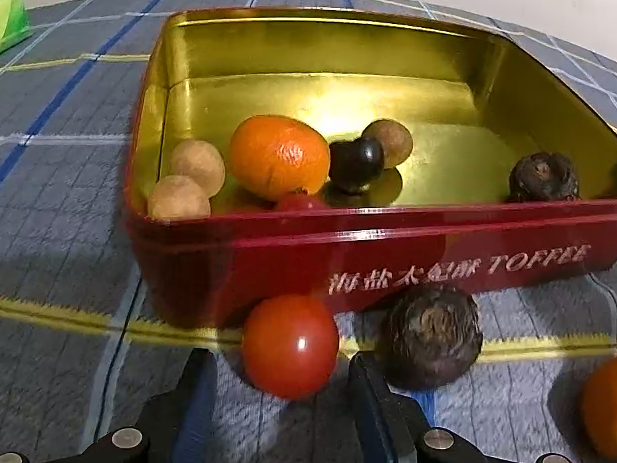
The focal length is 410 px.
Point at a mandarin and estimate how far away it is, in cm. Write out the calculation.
Pixel: (279, 157)
Edge pixels: (228, 156), (330, 161)
Span in the image = sqrt((330 - 228)**2 + (161 - 156)**2) = 102 px
Actual span ~ 4.1 cm
Depth = focal length * actual span / span in the image = 410 * 4.1 / 102 = 16.5 cm
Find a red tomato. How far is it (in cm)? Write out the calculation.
Pixel: (290, 346)
Edge pixels: (283, 399), (296, 295)
Span in the image = sqrt((296 - 283)**2 + (399 - 295)**2) = 105 px
Actual span ~ 3.0 cm
Depth = focal length * actual span / span in the image = 410 * 3.0 / 105 = 11.7 cm
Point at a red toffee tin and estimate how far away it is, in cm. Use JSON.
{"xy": [412, 263], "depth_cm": 12.6}
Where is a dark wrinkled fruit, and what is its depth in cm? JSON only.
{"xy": [432, 338], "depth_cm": 11.9}
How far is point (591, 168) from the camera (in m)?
0.186
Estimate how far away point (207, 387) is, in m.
0.104
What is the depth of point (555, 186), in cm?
16.7
